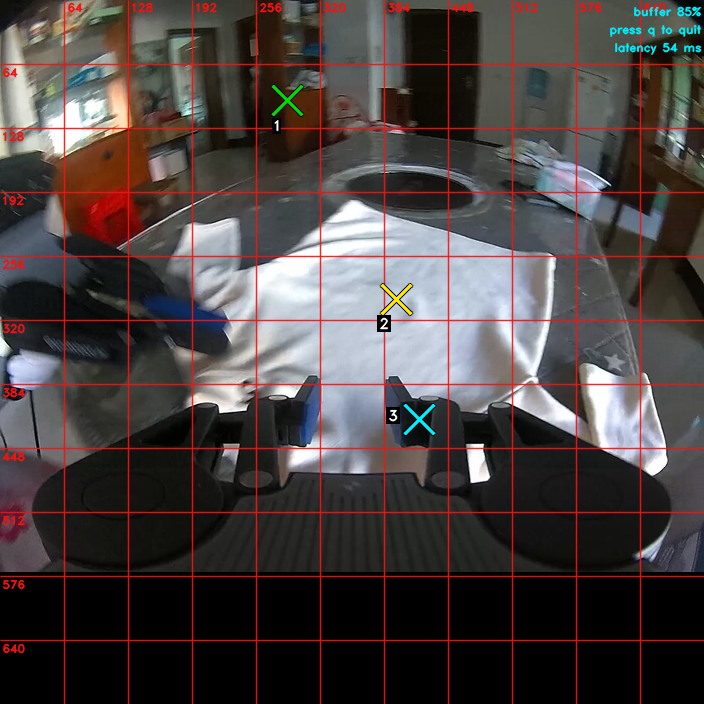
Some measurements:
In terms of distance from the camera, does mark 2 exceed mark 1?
no
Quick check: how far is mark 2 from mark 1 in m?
Close to 3.48 m.
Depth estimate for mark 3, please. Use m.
It's roughly 0.09 m from the lens.
